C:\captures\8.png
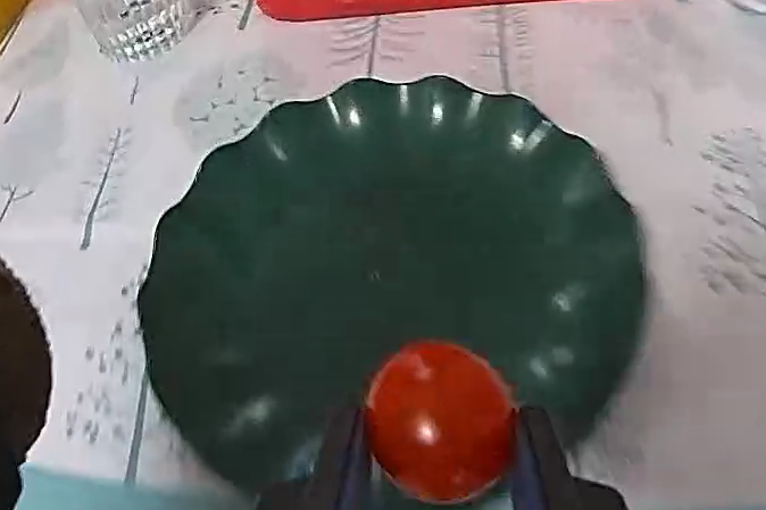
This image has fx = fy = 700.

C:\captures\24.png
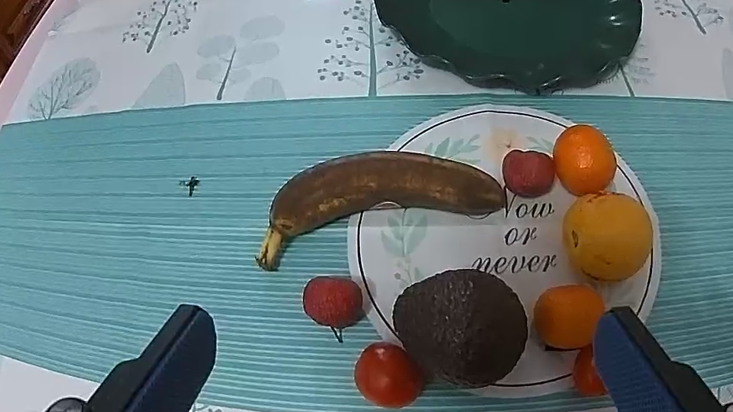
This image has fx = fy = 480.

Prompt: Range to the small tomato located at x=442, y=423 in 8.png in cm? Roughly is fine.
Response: 11 centimeters, roughly.

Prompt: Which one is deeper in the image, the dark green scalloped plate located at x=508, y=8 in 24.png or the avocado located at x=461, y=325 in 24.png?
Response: The dark green scalloped plate, by depth.

